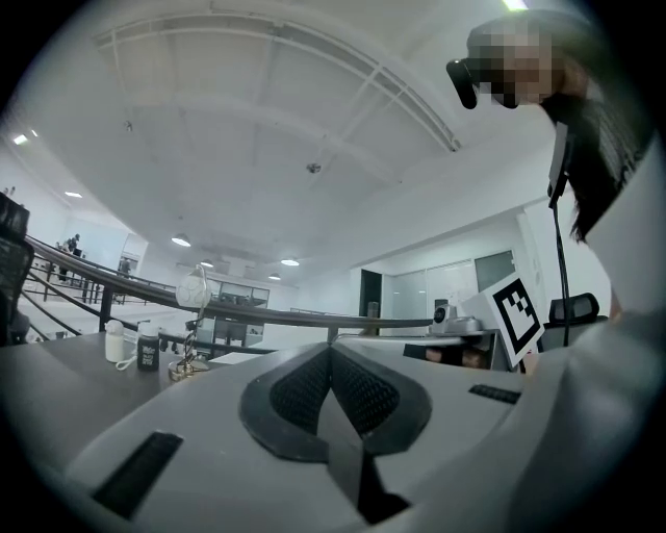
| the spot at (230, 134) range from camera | 1.96 m |
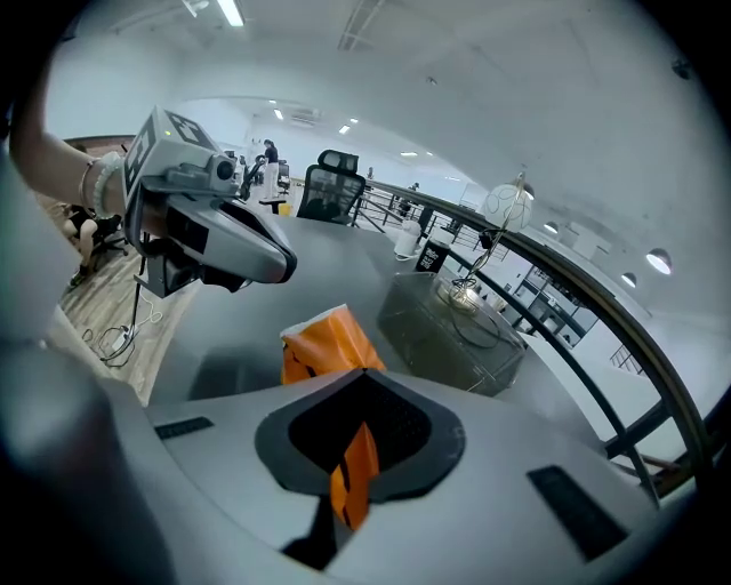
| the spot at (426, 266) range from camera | 0.55 m |
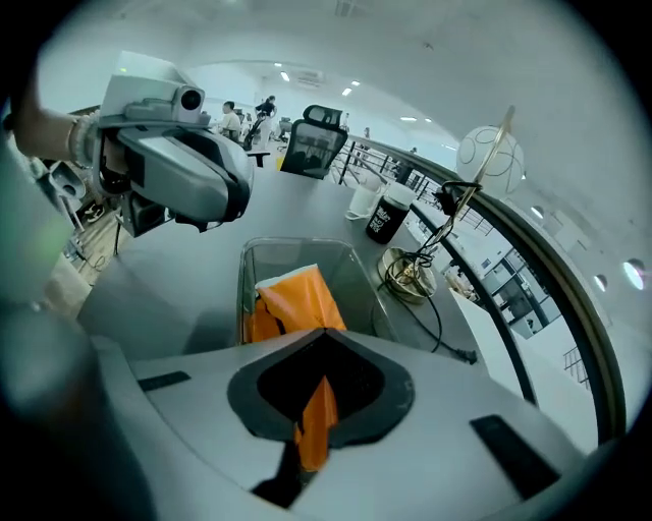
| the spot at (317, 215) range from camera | 0.43 m |
